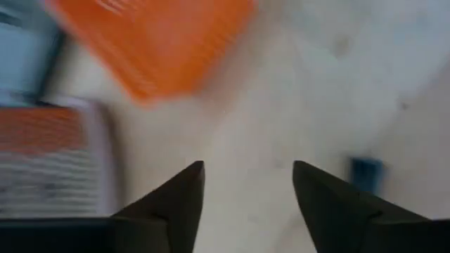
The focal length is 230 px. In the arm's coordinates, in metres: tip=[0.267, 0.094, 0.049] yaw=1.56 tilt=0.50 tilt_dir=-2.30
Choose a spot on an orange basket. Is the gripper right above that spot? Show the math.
Orange basket: pixel (159, 39)
Going straight down, the gripper lands at: (273, 152)
Gap right in the picture ≈ -0.100 m
Gap up in the picture ≈ 0.096 m
Picture right, in the arm's axes = (cos(yaw), sin(yaw)) = (cos(1.56), sin(1.56)) = (0.011, 1.000)
Picture up, in the arm's axes = (-sin(yaw), cos(yaw)) = (-1.000, 0.011)
Move = gap right * picture right + gap up * picture up = -0.100 * (0.011, 1.000) + 0.096 * (-1.000, 0.011) = (-0.097, -0.099) m
Target = tip + move = (0.267, 0.094) + (-0.097, -0.099) = (0.170, -0.005) m
Length of the move = sqrt((-0.097)^2 + (-0.099)^2) = 0.139 m
Lined up (within 0.02 m)? 0.139 >= 0.02, so no
